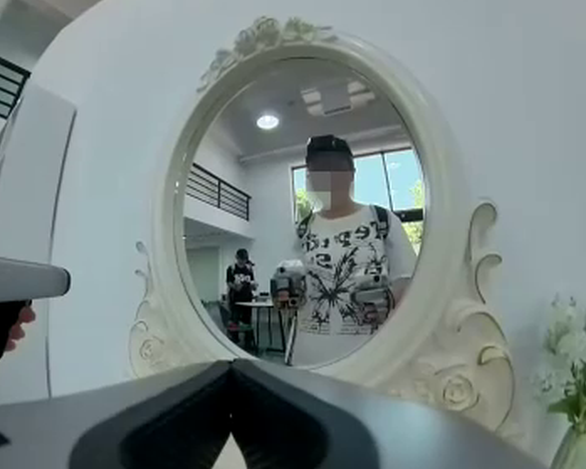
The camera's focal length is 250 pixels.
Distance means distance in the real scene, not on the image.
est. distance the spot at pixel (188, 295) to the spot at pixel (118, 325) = 25.2 centimeters
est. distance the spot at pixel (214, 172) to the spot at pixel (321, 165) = 22.1 centimeters
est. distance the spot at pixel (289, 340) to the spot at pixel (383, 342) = 14.9 centimeters
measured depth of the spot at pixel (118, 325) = 50.6 centimeters
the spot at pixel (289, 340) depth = 39.8 centimeters
